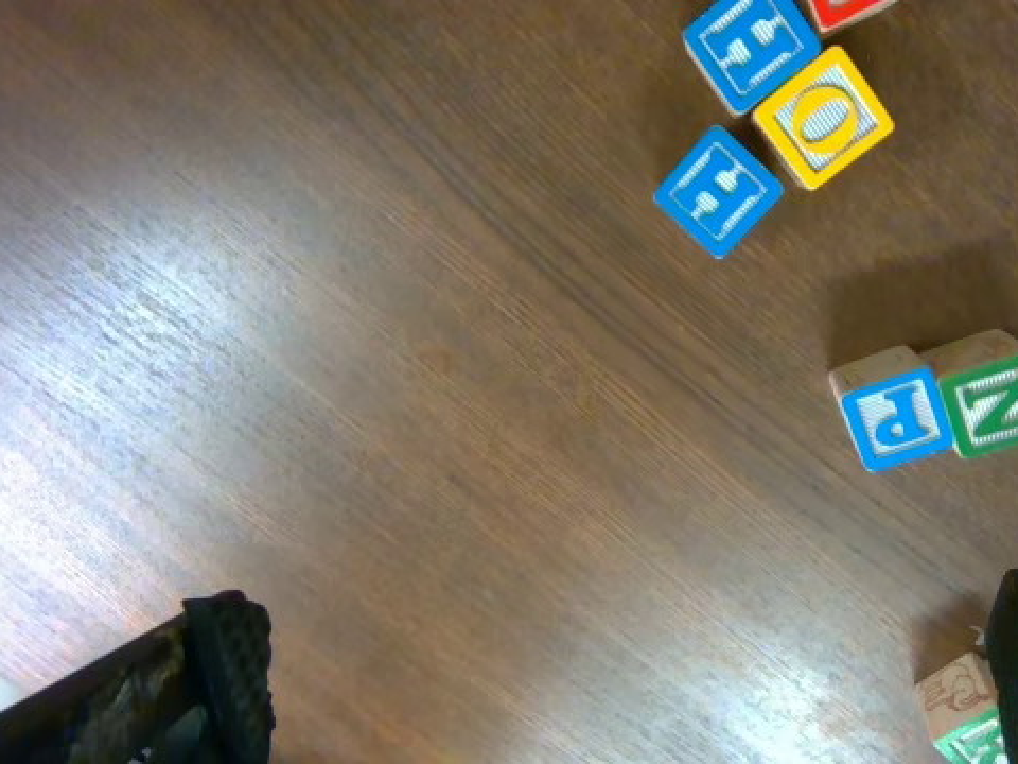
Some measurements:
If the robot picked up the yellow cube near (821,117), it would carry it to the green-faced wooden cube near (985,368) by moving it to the right in the frame.
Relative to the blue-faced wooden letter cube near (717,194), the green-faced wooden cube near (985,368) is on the right in the image.
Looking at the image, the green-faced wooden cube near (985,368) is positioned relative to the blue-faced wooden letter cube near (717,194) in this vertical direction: down.
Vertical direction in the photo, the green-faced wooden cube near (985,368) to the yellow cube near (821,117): up.
